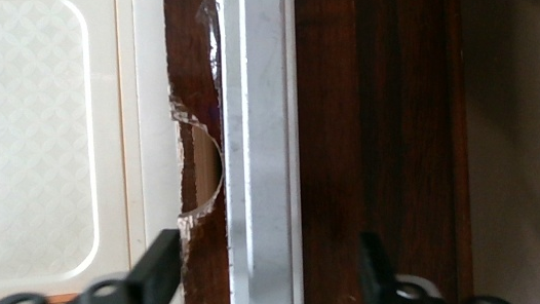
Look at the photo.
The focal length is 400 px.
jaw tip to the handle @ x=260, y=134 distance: 0.051 meters.
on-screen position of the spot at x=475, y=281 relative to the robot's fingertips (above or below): Below.
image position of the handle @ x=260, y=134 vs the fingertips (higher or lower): Higher.
